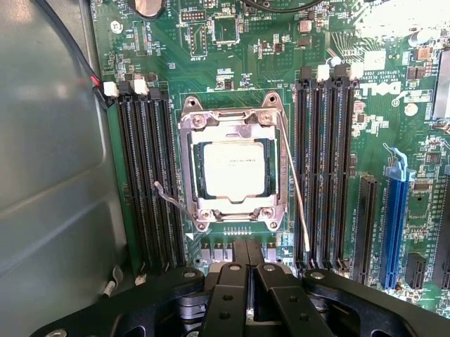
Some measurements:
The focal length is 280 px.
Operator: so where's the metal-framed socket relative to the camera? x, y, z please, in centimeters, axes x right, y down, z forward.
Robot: (-2.9, -0.2, 20.6)
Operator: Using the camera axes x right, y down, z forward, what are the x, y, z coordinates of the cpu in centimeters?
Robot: (0.6, -0.4, 19.9)
